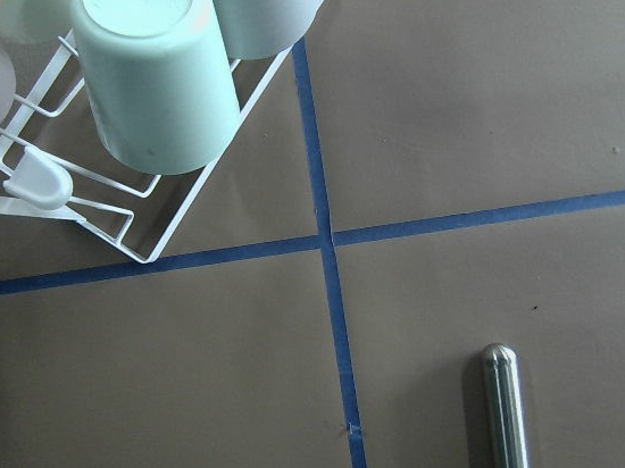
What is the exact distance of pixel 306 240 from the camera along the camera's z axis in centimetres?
36.4

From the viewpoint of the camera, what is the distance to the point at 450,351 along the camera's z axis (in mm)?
360

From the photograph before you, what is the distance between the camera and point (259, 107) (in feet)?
1.202

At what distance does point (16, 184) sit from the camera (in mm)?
213

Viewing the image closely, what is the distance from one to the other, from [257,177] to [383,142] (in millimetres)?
90

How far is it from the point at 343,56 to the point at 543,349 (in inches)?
9.59

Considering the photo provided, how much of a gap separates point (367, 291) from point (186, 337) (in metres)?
0.129

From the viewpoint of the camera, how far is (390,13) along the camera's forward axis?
365 mm

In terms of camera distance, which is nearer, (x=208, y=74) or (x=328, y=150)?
(x=208, y=74)

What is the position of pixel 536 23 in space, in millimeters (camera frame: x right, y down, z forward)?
(153, -144, 361)

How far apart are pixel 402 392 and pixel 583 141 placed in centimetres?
21.2

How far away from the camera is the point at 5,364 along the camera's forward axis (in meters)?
0.368

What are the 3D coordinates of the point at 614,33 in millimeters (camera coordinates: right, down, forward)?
(206, -137, 360)

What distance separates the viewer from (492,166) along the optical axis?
0.361 meters

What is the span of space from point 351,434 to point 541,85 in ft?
0.894

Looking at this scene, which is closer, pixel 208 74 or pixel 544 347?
pixel 208 74

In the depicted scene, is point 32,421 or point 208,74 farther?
point 32,421

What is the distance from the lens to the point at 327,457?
361 mm

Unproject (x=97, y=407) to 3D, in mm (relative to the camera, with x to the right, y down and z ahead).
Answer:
(-149, 120, 366)

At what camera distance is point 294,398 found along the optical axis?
36.2 centimetres

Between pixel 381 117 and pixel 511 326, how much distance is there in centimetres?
16.9
